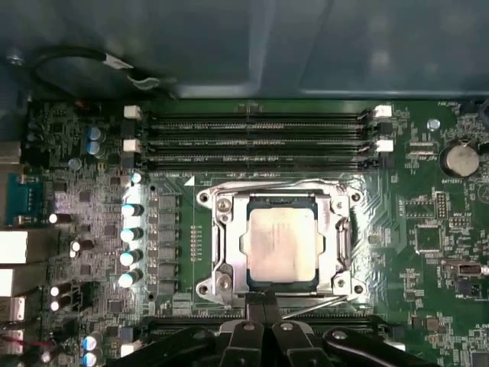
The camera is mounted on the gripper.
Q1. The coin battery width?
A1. I'd estimate 2.2cm.

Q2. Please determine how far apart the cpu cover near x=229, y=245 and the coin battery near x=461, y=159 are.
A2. My estimate is 15.2cm.

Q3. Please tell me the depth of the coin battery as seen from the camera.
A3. It's roughly 18.5cm from the lens.

